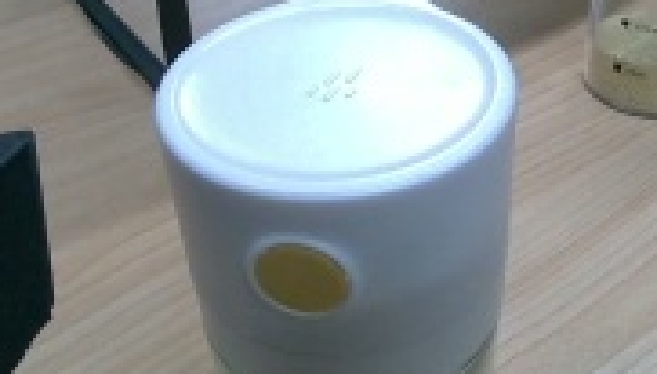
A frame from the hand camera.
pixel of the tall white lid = 343,219
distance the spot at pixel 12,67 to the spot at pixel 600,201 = 33.8 centimeters
